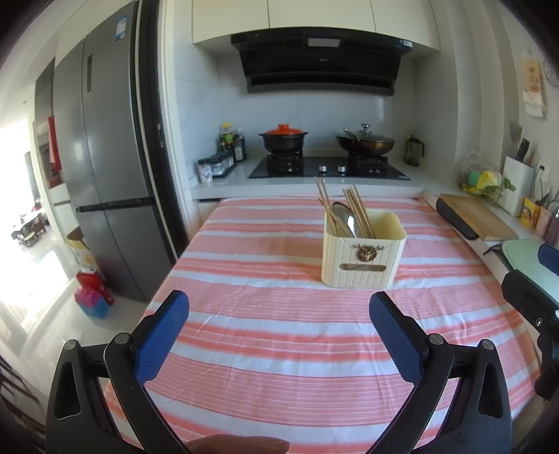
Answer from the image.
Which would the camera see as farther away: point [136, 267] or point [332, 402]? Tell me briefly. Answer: Farther: point [136, 267]
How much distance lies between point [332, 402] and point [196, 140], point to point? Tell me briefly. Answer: Somewhere around 107.0 cm.
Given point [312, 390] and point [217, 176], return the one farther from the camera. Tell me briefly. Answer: point [217, 176]
